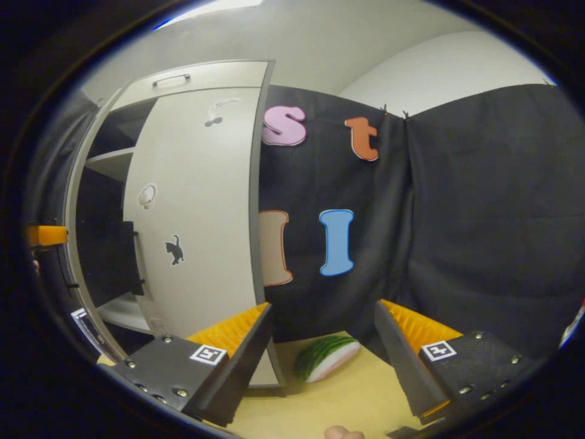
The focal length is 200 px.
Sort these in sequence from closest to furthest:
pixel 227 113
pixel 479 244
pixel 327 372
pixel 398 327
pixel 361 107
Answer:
pixel 398 327, pixel 227 113, pixel 327 372, pixel 479 244, pixel 361 107

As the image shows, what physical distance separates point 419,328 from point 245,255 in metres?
0.283

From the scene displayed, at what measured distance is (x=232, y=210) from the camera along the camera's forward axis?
0.319 metres

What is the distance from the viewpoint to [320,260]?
758 millimetres

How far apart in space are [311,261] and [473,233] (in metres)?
0.687

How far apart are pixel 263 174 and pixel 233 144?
38.7cm

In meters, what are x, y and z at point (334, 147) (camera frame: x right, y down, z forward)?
(0.173, -0.350, 0.776)

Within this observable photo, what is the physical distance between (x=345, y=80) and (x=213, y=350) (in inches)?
103.54

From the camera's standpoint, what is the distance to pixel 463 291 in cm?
52.6

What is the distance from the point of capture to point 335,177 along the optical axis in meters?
0.773

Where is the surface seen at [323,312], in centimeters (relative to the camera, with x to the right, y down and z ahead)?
(12.2, 46.0, 76.0)

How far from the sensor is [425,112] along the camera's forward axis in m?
0.742

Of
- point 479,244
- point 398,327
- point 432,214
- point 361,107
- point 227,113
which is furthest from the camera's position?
point 361,107

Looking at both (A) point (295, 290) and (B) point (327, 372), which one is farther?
(A) point (295, 290)

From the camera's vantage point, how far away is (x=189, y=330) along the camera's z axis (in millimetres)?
282

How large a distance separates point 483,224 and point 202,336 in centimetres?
88.7

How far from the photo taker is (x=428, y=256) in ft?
2.402

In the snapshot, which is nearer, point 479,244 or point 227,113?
point 227,113

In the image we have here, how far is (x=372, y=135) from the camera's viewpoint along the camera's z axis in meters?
0.825

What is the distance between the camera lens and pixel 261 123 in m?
0.340

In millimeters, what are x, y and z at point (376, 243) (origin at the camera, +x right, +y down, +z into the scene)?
(372, 123, 810)

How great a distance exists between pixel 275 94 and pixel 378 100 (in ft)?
3.756
